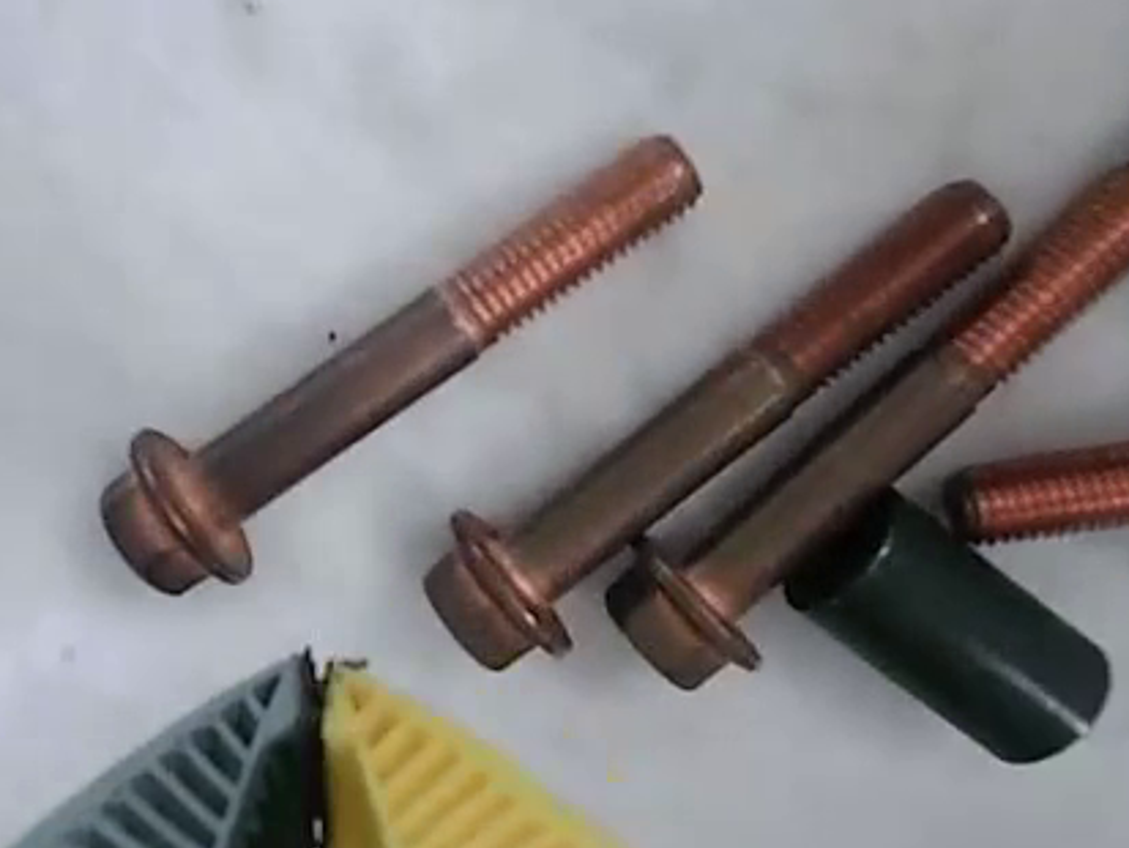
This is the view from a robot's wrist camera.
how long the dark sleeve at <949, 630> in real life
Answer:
about 3.7 cm
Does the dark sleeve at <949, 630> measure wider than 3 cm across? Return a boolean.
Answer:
false
